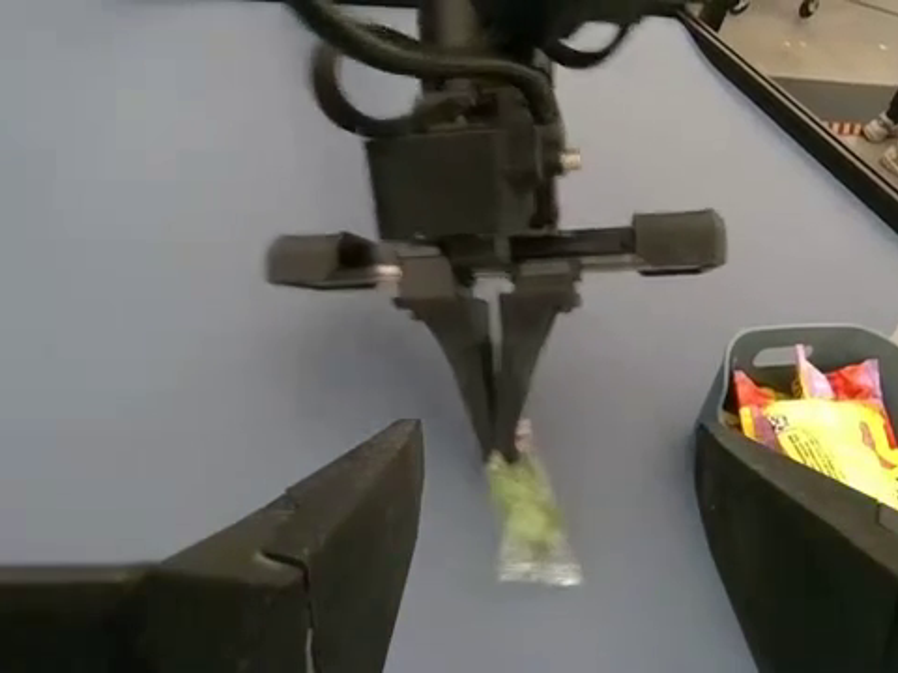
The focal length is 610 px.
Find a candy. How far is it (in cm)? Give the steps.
Position in the image: (528, 515)
Edge pixels: (498, 451), (543, 583)
Size in the image = sqrt((543 - 498)**2 + (583 - 451)**2) = 139 px
Actual size ~ 5.6 cm
Distance from the camera = focal length * actual size / size in the image = 610 * 5.6 / 139 = 24.6 cm
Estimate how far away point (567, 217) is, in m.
0.394
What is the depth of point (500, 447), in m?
0.256
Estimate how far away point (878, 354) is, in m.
0.286
